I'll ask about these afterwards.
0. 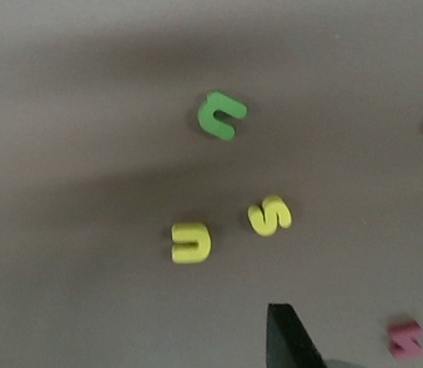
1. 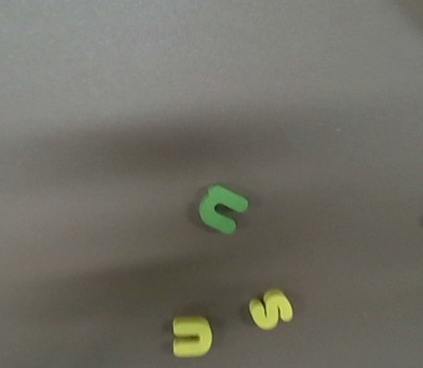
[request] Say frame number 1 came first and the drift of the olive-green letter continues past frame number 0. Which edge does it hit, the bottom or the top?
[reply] the top
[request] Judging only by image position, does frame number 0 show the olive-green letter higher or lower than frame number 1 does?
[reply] higher
